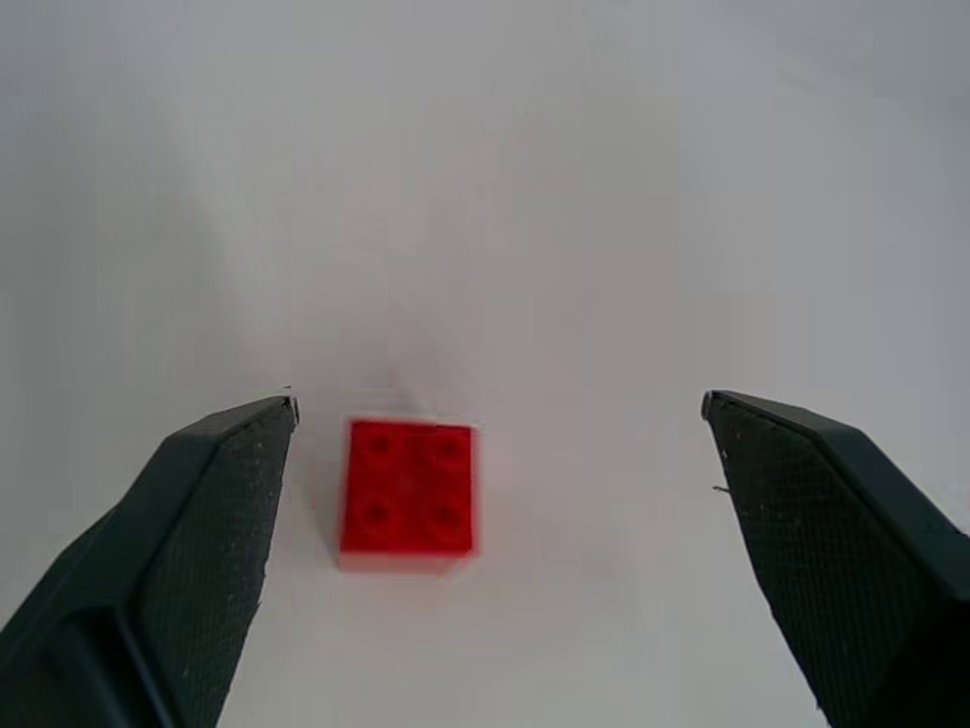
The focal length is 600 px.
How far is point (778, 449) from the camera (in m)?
0.08
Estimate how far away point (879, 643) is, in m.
0.06
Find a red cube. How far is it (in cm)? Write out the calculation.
Location: (408, 489)
Endpoints: (406, 559), (417, 420)
Apparent span = sqrt((417 - 406)^2 + (559 - 420)^2) = 139 px
Physical span: about 3.3 cm
Depth = focal length * physical span / apparent span = 600 * 3.3 / 139 = 14.2 cm
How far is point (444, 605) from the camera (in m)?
0.14
